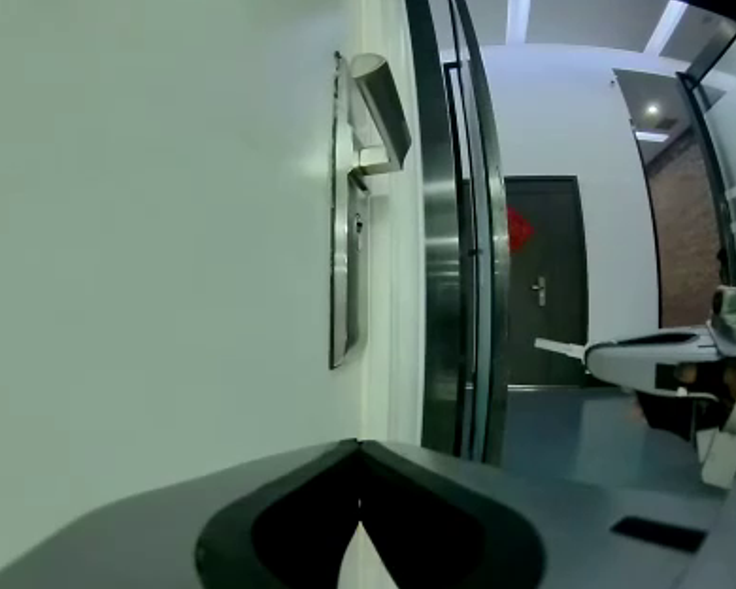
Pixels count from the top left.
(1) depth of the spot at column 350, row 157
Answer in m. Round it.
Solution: ~0.26 meters.
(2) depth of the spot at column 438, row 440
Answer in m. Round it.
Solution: ~0.58 meters.
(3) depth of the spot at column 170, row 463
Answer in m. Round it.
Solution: ~0.09 meters.
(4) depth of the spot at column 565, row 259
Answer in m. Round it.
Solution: ~2.82 meters.
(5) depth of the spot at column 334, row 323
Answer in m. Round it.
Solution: ~0.24 meters.
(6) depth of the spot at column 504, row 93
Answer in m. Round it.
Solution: ~2.99 meters.
